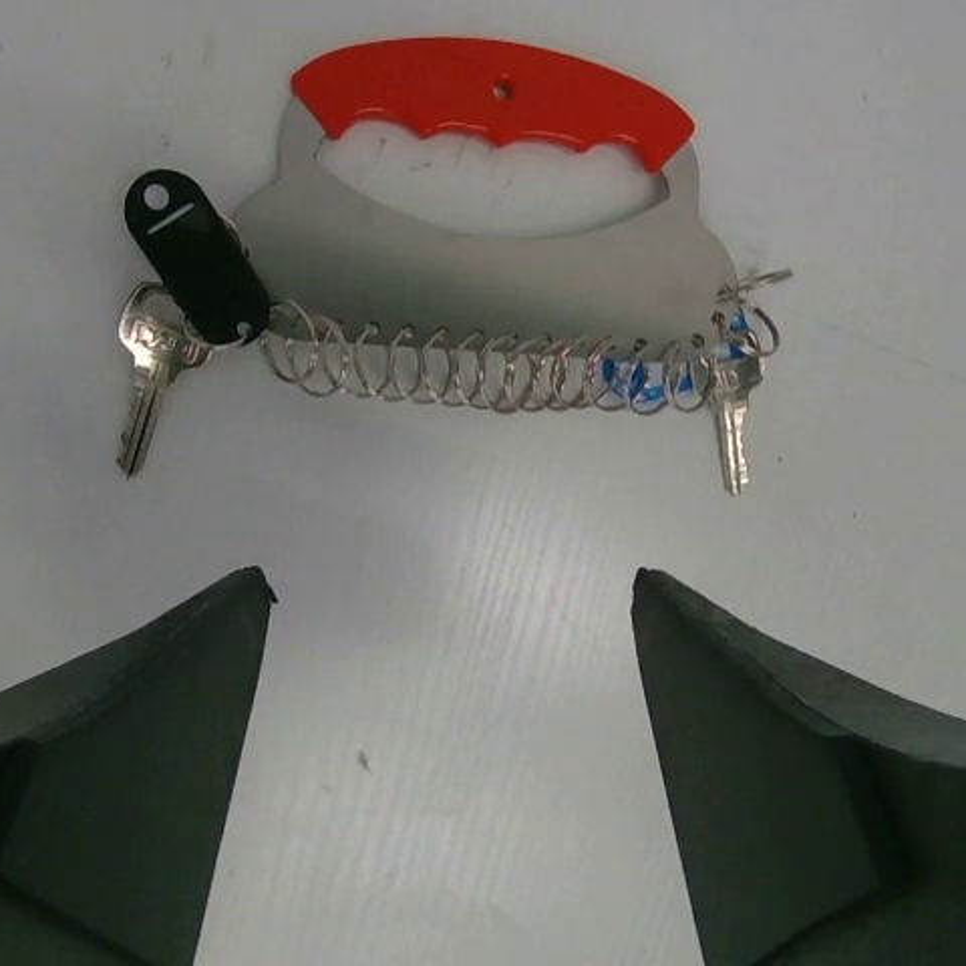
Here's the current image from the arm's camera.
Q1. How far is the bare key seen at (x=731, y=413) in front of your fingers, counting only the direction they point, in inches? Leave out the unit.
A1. 3.9

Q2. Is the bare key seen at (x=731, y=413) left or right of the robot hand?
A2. right

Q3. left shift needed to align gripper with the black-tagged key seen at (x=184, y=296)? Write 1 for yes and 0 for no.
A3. 1

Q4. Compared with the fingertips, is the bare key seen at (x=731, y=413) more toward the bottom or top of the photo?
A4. top

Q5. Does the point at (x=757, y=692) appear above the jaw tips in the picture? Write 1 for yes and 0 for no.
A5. 0

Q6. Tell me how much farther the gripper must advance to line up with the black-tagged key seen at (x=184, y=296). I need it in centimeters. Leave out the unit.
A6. 9.1

